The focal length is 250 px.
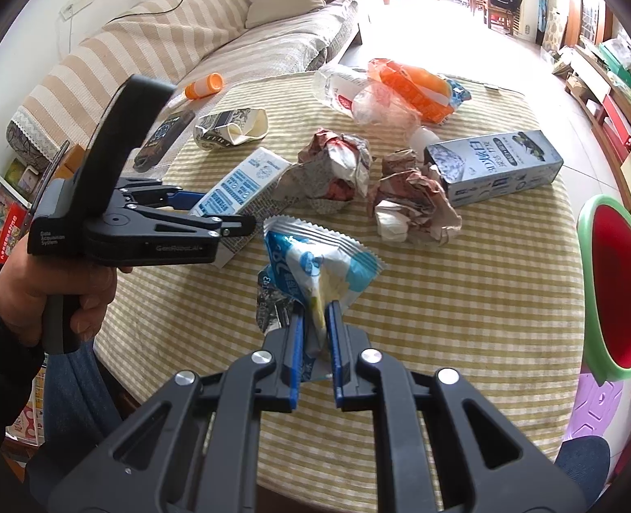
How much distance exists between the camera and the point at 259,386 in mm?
71

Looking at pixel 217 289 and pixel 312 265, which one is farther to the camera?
pixel 217 289

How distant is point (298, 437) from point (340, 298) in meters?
0.12

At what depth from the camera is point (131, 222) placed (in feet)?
0.37

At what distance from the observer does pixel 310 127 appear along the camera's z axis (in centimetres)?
28.0

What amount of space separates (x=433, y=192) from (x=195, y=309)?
225 mm

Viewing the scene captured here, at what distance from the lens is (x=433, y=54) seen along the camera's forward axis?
1.08 m

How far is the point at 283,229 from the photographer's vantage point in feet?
0.39

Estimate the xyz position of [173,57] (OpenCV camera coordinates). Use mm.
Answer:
(-599, -823, 669)

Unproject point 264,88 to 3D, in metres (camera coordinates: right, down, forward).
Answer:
(-0.091, -0.293, 0.362)

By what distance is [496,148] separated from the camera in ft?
0.54

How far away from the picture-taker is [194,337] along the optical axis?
205 mm

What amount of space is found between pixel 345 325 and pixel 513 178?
197mm

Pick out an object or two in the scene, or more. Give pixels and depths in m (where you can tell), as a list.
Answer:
- green-rimmed red bin [612, 291]
- sofa [237, 51]: 0.725 m
- grey box [497, 165]: 0.159 m

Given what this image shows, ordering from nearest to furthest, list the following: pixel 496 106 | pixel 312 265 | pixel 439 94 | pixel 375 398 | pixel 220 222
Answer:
pixel 375 398 < pixel 312 265 < pixel 220 222 < pixel 439 94 < pixel 496 106

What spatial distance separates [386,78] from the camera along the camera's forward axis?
0.683ft

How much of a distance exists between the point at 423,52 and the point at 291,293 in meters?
1.81

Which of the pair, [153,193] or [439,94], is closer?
[153,193]
